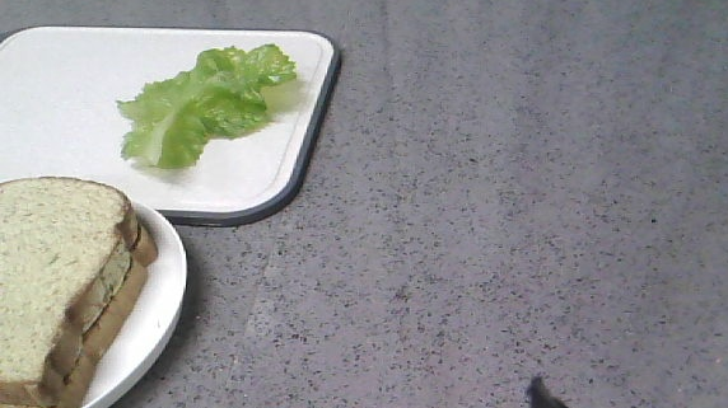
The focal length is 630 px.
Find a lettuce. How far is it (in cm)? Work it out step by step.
Location: (210, 101)
Opposite edges: (122, 148), (289, 58)
Size in pixels = √((289 − 122)² + (148 − 58)²) = 190 px
Real size ≈ 14.0 cm
Distance = focal length × real size / size in pixels = 630 × 14.0 / 190 = 46.4 cm
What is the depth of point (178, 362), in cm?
33.5
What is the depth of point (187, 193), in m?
0.42
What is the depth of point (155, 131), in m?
0.42
